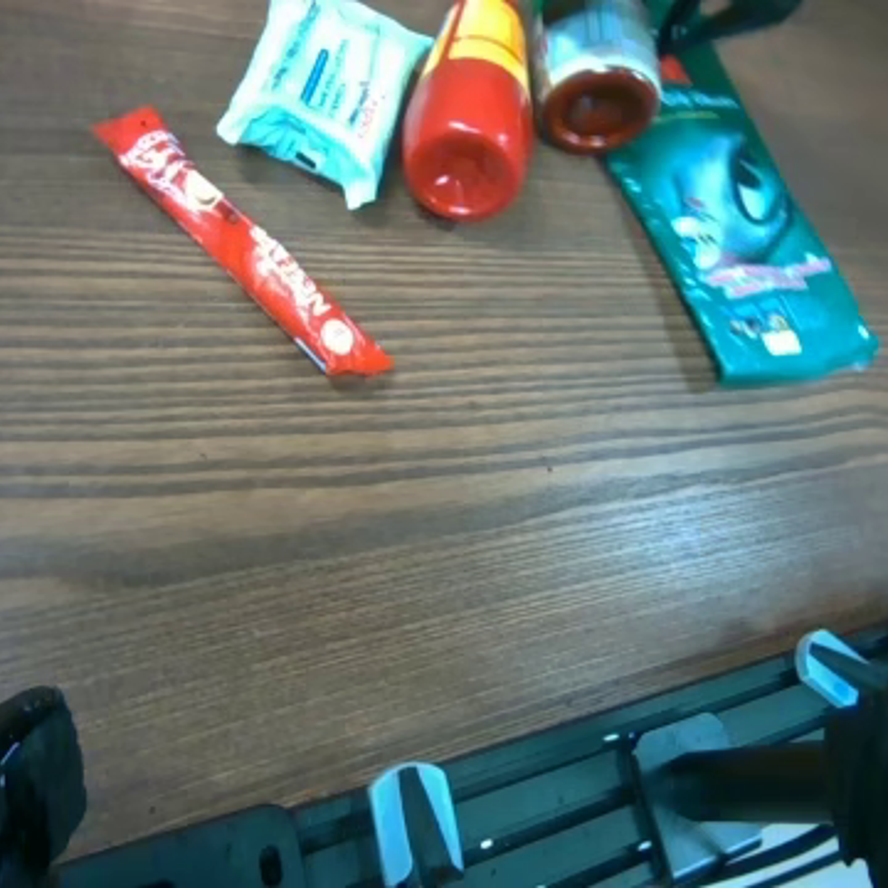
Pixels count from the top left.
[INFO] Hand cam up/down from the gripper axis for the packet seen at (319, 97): up
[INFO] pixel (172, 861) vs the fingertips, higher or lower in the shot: lower
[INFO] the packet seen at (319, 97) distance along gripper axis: 12.4 inches
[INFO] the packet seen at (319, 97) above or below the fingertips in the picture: above
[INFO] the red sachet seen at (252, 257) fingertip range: 10.8 inches
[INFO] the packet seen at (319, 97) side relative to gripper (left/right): left
